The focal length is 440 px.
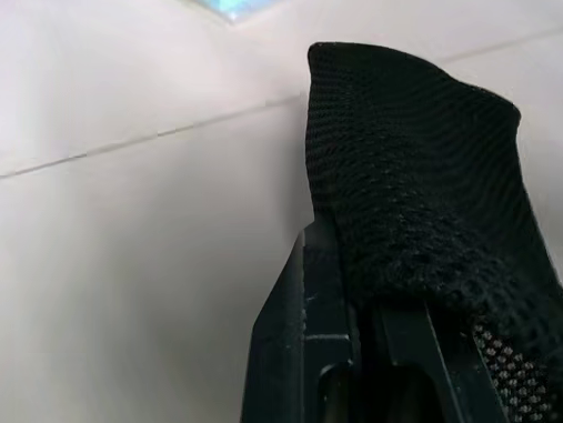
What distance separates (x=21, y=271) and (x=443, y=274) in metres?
0.160

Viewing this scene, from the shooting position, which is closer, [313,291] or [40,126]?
[313,291]

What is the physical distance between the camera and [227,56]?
0.854 ft

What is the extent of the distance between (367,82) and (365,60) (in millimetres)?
18

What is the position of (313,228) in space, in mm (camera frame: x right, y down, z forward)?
(5, 3, 74)

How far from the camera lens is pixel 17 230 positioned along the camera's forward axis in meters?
0.179

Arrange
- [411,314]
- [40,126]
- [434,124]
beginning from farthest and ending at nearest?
[40,126] → [434,124] → [411,314]

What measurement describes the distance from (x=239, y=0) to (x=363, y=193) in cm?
25.9

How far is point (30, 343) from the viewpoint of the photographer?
151 mm

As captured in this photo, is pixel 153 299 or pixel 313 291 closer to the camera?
pixel 313 291

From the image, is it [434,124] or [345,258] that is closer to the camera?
[345,258]

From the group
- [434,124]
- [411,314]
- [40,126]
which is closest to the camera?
[411,314]

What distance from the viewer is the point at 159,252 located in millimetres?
177

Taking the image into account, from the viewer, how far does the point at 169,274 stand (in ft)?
0.562

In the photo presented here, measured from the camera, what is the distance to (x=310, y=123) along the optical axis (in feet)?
0.434

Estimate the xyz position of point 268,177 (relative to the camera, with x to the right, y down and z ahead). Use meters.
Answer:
(-0.006, -0.016, 0.205)

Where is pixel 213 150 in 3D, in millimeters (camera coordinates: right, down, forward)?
(-33, -30, 213)

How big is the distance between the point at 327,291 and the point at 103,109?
0.200 meters

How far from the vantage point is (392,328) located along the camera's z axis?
0.191ft

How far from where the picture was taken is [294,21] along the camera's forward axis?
0.957 feet

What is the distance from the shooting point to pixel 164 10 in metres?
0.286

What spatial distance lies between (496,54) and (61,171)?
0.277m

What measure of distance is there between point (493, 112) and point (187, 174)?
0.433 ft
